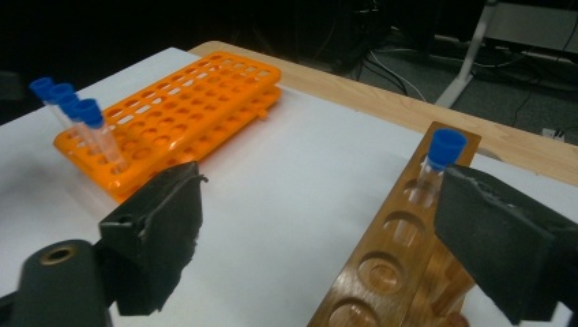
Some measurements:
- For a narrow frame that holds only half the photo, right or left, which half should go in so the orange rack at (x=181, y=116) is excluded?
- right
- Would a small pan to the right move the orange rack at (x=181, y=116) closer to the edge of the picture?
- yes
